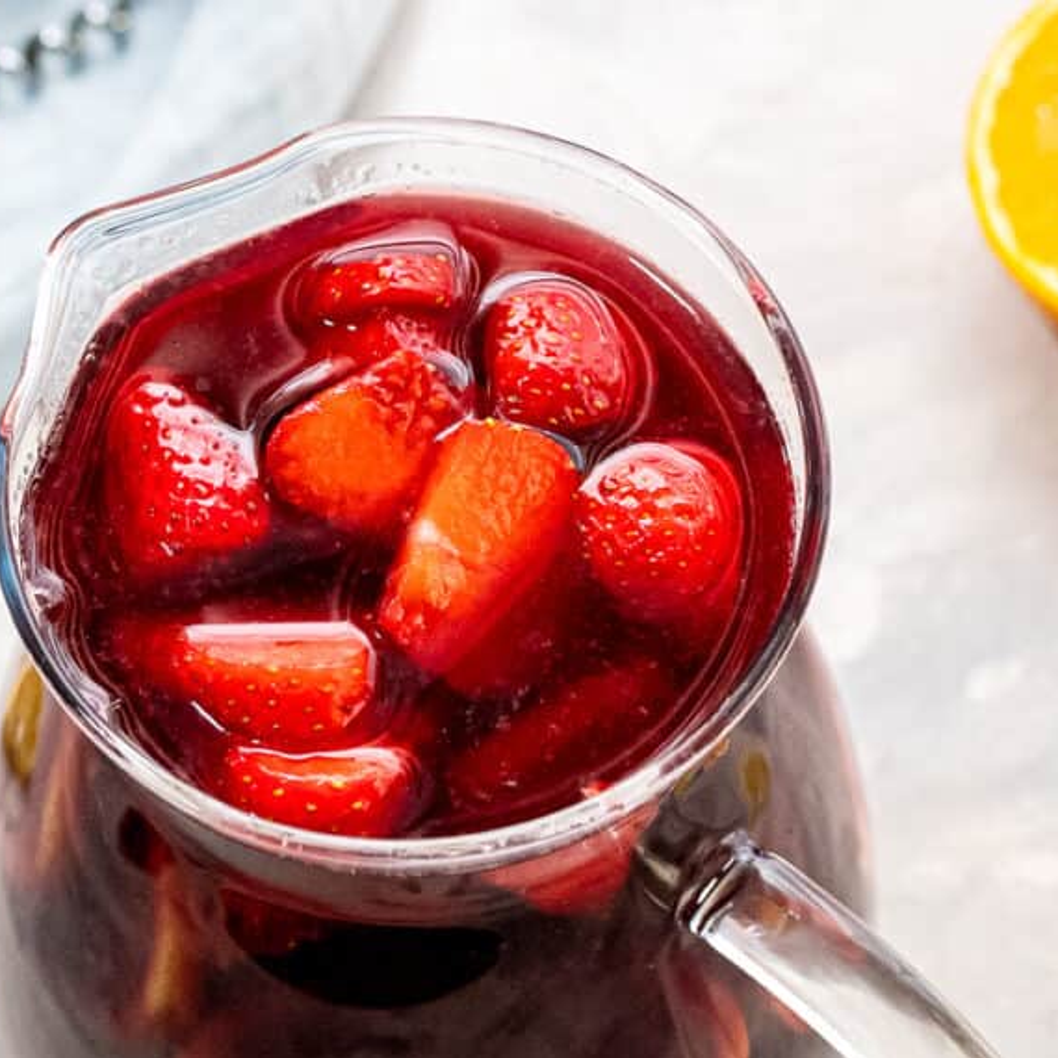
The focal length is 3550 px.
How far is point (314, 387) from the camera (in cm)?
48.4
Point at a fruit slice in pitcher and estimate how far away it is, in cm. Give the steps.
Pixel: (258, 674)
Opposite edges: (117, 652), (374, 693)
Apparent span = sqrt((374 - 117)^2 + (693 - 652)^2) = 260 px
True span: about 3.3 cm
Depth = focal length * true span / apparent span = 3550 * 3.3 / 260 = 45.1 cm
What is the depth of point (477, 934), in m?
0.464
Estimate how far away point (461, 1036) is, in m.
0.474
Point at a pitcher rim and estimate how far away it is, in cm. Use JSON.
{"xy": [472, 841], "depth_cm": 43.2}
